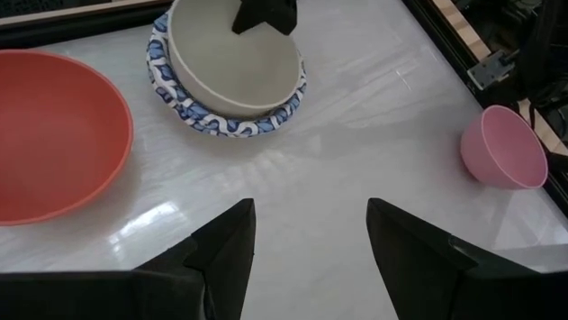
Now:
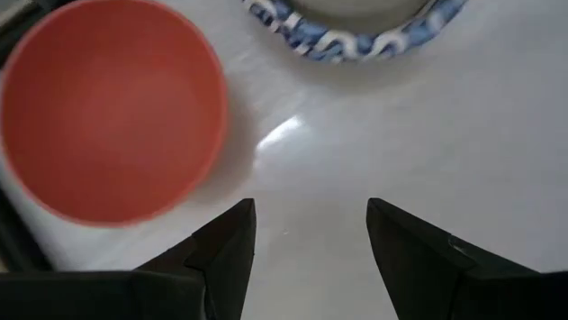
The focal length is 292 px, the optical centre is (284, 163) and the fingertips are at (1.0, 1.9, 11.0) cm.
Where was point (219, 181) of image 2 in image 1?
[96, 212]
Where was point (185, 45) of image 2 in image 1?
[103, 102]
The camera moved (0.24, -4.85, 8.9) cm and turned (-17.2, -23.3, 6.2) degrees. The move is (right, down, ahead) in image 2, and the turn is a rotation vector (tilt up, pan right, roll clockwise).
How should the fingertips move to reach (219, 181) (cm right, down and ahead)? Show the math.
Same point in image 1: (96, 212)
Lens distortion: small
With the camera's turn undone = (96, 212) rotated by (17.2, 23.3, -6.2) degrees = (238, 133)
Shift in y = 133 − 181 = -48 px
Pixels from centre = 133 − 163 = -30 px
Depth = (focal length × move down − pixels from centre × move ahead) / shift = (292 × (-4.85) − (-30) × 8.9) / (-48) = (-1416.2 − (-267)) / (-48) = -1149.2 / (-48) = 23.9 cm
Right of the camera = (x − centre x) × depth / focal length = (219 − 284) × 23.9 / 292 = -5.3 cm
Down from the camera = (y − centre y) × depth / focal length = (181 − 163) × 23.9 / 292 = 1.5 cm
From the fingertips = (right, down, depth) − fingertips = (-5.3, 1.5, 23.9) − (1.0, 1.9, 11.0) = (-6.3, -0.4, 12.9) cm
Is that point where the fingertips would close? no
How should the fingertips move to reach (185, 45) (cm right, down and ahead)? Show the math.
Same point in image 1: (103, 102)
Lens distortion: small, but the point shifts too little to triangulate reliably
Depth by eye ≈ 20.8 cm
Right of the camera = (x − centre x) × depth / focal length = (185 − 284) × 20.8 / 292 = -7.1 cm
Down from the camera = (y − centre y) × depth / focal length = (45 − 163) × 20.8 / 292 = -8.4 cm
From the fingertips = (right, down, depth) − fingertips = (-7.1, -8.4, 20.8) − (1.0, 1.9, 11.0) = (-8.1, -10.3, 9.8) cm
Is that point where the fingertips would close? no
